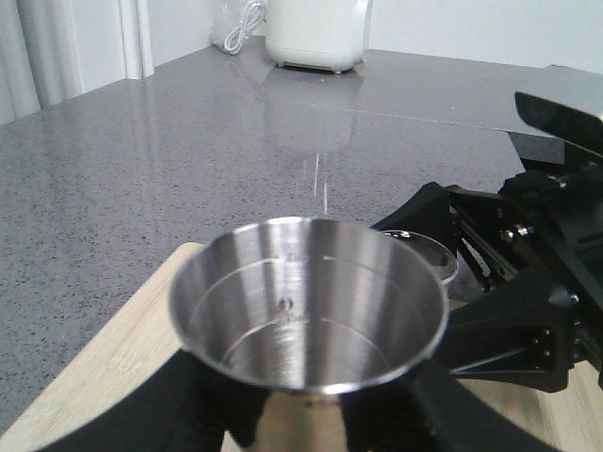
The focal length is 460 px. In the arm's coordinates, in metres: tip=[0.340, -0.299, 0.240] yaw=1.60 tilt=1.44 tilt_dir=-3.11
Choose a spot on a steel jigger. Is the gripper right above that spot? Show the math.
Steel jigger: pixel (306, 306)
Going straight down, the gripper lands at: (300, 339)
Error right in the image ≈ 0.001 m
Error up in the image ≈ -0.006 m (measured in the arm's xy plane; from this camera angle, the point appears above the landing spot)
Image right, in the arm's axes = (cos(yaw), sin(yaw)) = (cos(1.60), sin(1.60)) = (-0.029, 1.000)
Image up, in the arm's axes = (-sin(yaw), cos(yaw)) = (-1.000, -0.029)
Move = error right × image right + error up × image up = 0.001 × (-0.029, 1.000) + (-0.006) × (-1.000, -0.029) = (0.006, 0.001) m
Target = tip + move = (0.340, -0.299) + (0.006, 0.001) = (0.346, -0.298) m
Length of the move = √(0.006² + 0.001²) = 0.006 m
Lined up (within 0.02 m)? 0.006 < 0.02, so yes
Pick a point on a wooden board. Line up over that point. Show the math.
Wooden board: pixel (104, 377)
Going straight down, the gripper lands at: (300, 339)
Error right in the image ≈ -0.093 m
Error up in the image ≈ 0.080 m (measured in the arm's xy plane; from this camera angle, the point appears below the landing spot)
Image right, in the arm's axes = (cos(yaw), sin(yaw)) = (cos(1.60), sin(1.60)) = (-0.029, 1.000)
Image up, in the arm's axes = (-sin(yaw), cos(yaw)) = (-1.000, -0.029)
Move = error right × image right + error up × image up = -0.093 × (-0.029, 1.000) + 0.080 × (-1.000, -0.029) = (-0.077, -0.095) m
Target = tip + move = (0.340, -0.299) + (-0.077, -0.095) = (0.263, -0.394) m
Length of the move = √((-0.077)² + (-0.095)²) = 0.122 m
Lined up before the move (within 0.02 m)? 0.122 ≥ 0.02, so no
